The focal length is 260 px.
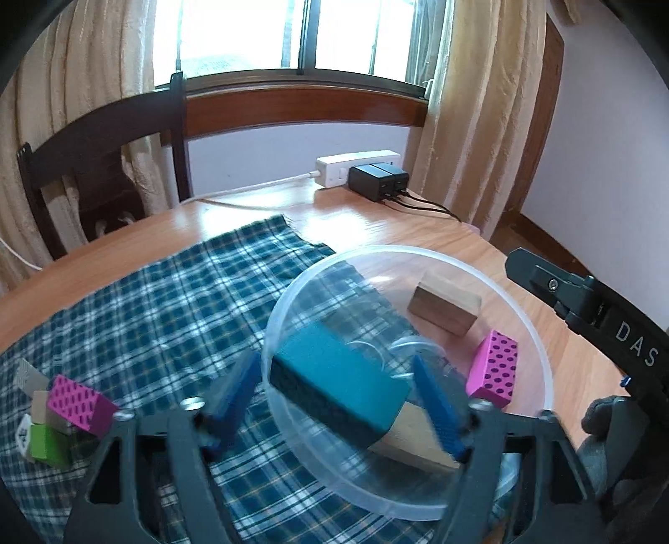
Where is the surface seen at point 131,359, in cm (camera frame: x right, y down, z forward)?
(-17.0, 6.3, 15.8)

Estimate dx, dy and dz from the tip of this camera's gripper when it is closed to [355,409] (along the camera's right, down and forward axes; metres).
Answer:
(0.008, 0.011, -0.045)

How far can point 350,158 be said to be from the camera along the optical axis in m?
0.388

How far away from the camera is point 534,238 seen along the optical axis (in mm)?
1915

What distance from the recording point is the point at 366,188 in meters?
0.382

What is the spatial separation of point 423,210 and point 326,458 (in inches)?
14.43

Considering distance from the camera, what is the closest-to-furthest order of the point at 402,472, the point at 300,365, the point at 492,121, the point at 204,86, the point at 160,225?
the point at 300,365 < the point at 402,472 < the point at 160,225 < the point at 204,86 < the point at 492,121

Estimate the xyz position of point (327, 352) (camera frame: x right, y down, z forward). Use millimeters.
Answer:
(-3, 28, 101)

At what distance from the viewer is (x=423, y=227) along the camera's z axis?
1.132 ft

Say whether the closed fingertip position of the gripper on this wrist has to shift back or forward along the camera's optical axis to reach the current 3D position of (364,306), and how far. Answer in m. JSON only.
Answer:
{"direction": "forward", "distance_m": 0.097}

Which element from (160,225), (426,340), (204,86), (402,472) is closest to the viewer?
(402,472)

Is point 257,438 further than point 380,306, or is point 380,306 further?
point 380,306

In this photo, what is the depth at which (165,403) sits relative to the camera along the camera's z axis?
141 mm

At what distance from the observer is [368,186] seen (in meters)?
0.378

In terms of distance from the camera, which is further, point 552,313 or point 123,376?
point 552,313

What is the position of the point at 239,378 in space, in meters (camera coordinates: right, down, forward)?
(-0.036, 0.035, 0.087)

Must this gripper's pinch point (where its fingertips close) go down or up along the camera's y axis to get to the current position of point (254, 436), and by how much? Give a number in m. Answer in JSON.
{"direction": "down", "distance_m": 0.062}

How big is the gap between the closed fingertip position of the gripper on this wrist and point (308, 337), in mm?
31

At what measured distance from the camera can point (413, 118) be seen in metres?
0.790

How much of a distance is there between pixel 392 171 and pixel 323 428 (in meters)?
0.379

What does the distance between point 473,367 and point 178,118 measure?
55.7cm

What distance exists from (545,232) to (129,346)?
275.0 cm

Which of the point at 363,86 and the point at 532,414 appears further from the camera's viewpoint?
the point at 363,86

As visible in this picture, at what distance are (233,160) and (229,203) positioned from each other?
367 millimetres

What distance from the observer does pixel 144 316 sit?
19.0cm

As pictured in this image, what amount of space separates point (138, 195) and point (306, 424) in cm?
51.2

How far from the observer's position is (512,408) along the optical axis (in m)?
0.158
